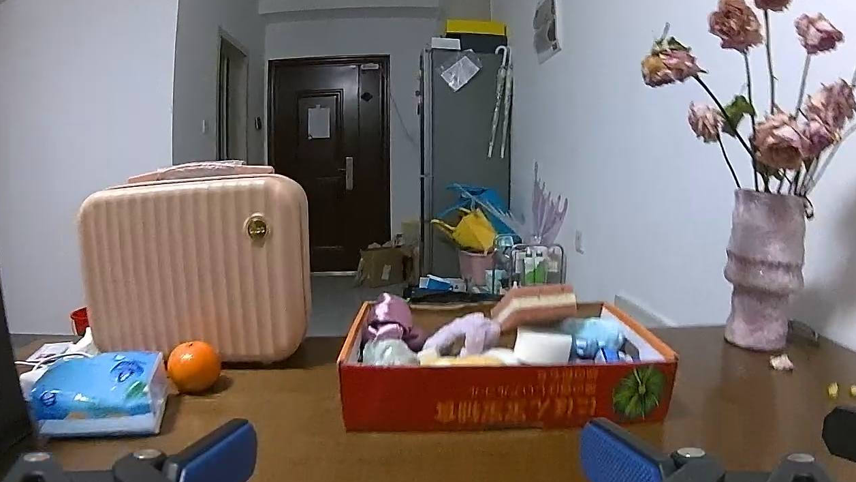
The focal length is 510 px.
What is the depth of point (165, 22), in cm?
233.3
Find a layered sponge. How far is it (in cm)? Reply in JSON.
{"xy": [536, 306], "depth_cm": 52.0}
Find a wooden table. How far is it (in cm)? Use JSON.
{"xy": [301, 456], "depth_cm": 42.8}
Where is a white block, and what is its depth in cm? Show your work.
Location: (543, 348)
Edges: (514, 345), (570, 351)
Apparent size = √((570 − 514)² + (351 − 345)²) = 56 px
Real size ≈ 6.1 cm
Depth = focal length × real size ÷ apparent size = 510 × 6.1 ÷ 56 = 55.6 cm
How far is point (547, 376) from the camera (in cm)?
45.4
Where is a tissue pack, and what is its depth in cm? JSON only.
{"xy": [97, 393], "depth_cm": 41.7}
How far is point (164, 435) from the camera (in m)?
0.445
